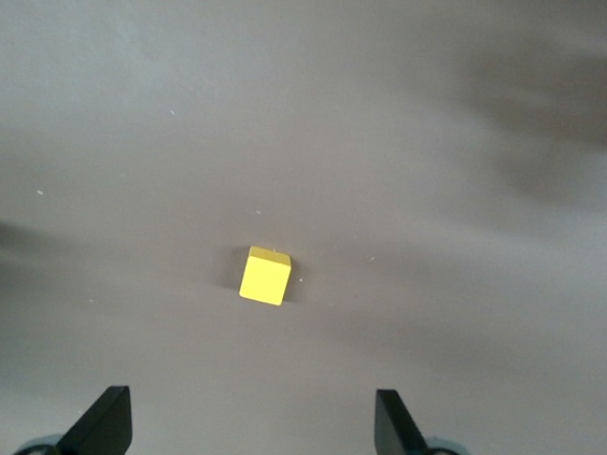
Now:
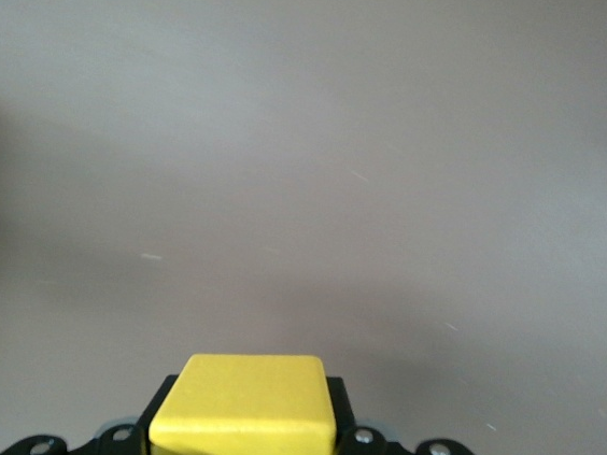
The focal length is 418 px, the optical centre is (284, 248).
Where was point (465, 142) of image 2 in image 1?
[239, 79]
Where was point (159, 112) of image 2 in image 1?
[19, 87]
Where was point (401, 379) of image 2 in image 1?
[231, 256]
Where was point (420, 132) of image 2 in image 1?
[206, 76]
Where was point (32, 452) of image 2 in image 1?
on the gripper
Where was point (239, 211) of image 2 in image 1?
[92, 152]
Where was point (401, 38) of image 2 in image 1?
[179, 8]
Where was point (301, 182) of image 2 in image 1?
[131, 124]
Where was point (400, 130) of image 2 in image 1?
[192, 76]
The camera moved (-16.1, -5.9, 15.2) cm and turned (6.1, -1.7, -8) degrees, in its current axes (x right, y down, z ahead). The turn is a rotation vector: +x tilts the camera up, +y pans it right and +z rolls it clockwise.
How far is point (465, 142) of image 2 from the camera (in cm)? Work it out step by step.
Same point in image 1: (239, 79)
Lens distortion: small
Corrected for the turn = (239, 79) rotated by (-6.1, 1.7, 8) degrees = (273, 125)
Shift in x = 273 - 465 = -192 px
Pixels from centre = 273 - 284 = -11 px
Depth = (focal length × move right - pixels from centre × move ahead) / shift = (418 × (-16.1) - (-11) × 15.2) / (-192) = (-6729.8 - (-167.2)) / (-192) = -6562.6 / (-192) = 34.2 cm
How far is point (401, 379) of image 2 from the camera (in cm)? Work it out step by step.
Same point in image 1: (231, 256)
Lens distortion: small
Corrected for the turn = (231, 256) rotated by (-6.1, 1.7, 8) degrees = (240, 294)
Shift in x = 240 - 401 = -161 px
Pixels from centre = 240 - 284 = -44 px
Depth = (focal length × move right - pixels from centre × move ahead) / shift = (418 × (-16.1) - (-44) × 15.2) / (-161) = (-6729.8 - (-668.8)) / (-161) = -6061 / (-161) = 37.6 cm
